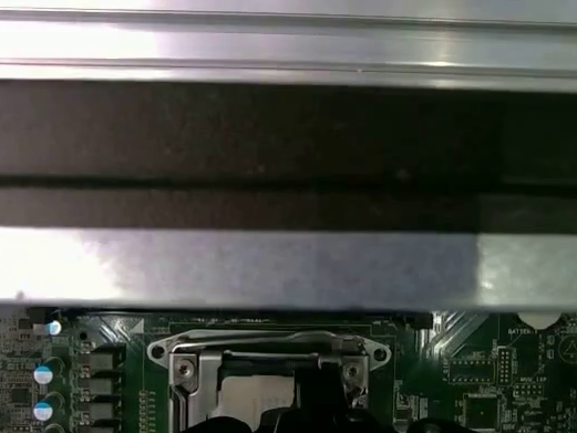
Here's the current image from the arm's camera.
Measured from the camera, the farther of the surface at x=390, y=58 and the surface at x=217, y=358 is the surface at x=390, y=58.
Relative to the camera, the surface at x=539, y=58 is deeper than the surface at x=111, y=352 by 0.035 meters.
The camera sees the surface at x=462, y=343 at a depth of 0.188 meters.
The camera sees the surface at x=464, y=377 at a depth of 0.189 meters.
The Euclidean distance from the surface at x=539, y=58 to the surface at x=360, y=217 measures 0.230 meters.
Seen from the camera, the surface at x=360, y=217 lies at a depth of 0.036 meters.
The 3D distance between the surface at x=462, y=343 and the surface at x=217, y=358 comes to 0.104 meters.
